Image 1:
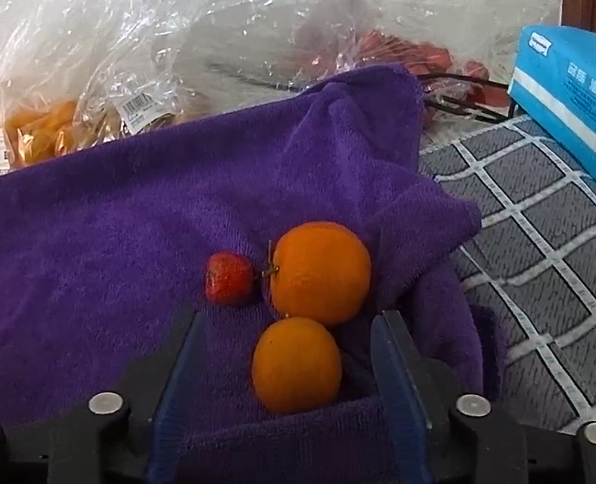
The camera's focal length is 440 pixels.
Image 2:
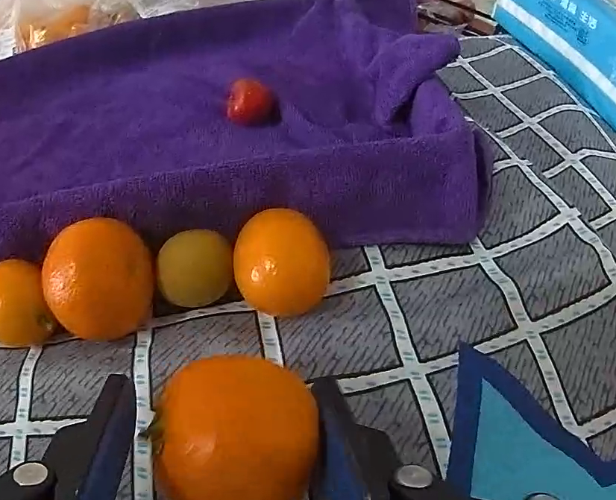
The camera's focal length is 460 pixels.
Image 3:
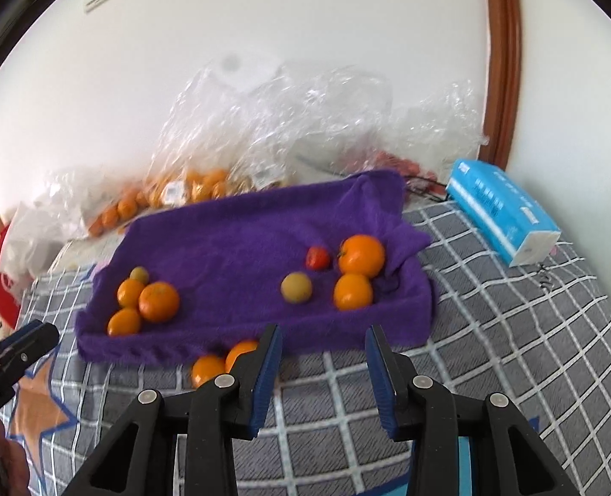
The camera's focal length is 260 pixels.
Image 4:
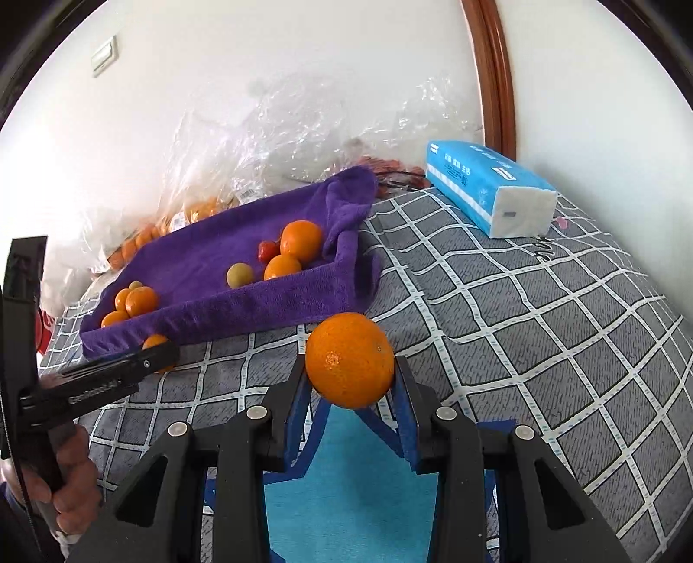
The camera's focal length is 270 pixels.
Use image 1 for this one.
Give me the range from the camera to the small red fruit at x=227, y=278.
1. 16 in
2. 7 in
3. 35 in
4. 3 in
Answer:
2. 7 in
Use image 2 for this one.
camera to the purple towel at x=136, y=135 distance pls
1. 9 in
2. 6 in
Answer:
1. 9 in
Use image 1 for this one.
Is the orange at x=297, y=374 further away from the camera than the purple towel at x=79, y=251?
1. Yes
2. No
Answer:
2. No
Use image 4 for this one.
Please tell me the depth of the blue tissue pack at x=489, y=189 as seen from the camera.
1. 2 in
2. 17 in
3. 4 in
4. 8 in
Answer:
4. 8 in
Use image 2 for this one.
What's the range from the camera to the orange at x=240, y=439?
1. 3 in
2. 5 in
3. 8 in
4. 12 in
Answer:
1. 3 in
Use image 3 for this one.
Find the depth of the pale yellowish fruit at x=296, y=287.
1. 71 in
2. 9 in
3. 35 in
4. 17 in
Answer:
2. 9 in
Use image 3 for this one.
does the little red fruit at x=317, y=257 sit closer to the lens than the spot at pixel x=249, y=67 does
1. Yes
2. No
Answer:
1. Yes
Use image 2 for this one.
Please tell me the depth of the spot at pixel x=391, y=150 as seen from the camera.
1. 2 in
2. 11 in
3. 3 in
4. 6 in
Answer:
4. 6 in
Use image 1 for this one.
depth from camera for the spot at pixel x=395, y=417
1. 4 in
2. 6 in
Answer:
1. 4 in
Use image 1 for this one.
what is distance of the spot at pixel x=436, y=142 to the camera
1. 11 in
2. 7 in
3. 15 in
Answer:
1. 11 in
